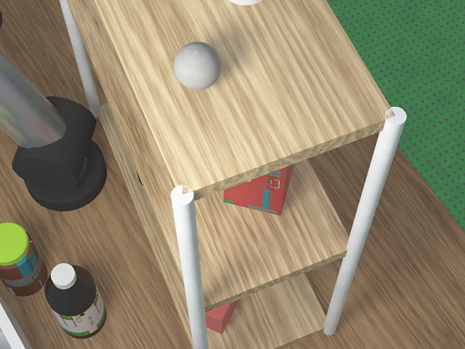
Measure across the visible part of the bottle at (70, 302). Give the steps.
Actual size ≈ 6.3 cm
Endpoints: (53, 311), (97, 289)
Apparent size = √((97 − 53)² + (311 − 289)²) = 49 px
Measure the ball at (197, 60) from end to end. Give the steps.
Actual size ≈ 3.9 cm
Endpoints: (197, 41), (197, 89)
Apparent size = 89 − 41 = 48 px
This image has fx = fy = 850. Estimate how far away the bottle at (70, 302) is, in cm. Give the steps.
Depth = focal length × actual size ÷ apparent size = 850 × 6.3 ÷ 49 = 109.3 cm
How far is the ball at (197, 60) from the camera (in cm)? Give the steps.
Depth = focal length × actual size ÷ apparent size = 850 × 3.9 ÷ 48 = 69.1 cm
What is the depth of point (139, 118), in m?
1.02
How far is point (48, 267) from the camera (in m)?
1.24
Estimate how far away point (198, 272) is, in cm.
79.6
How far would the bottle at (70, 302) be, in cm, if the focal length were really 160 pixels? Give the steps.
Depth = focal length × actual size ÷ apparent size = 160 × 6.3 ÷ 49 = 20.6 cm
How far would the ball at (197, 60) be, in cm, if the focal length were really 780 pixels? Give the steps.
Depth = focal length × actual size ÷ apparent size = 780 × 3.9 ÷ 48 = 63.4 cm
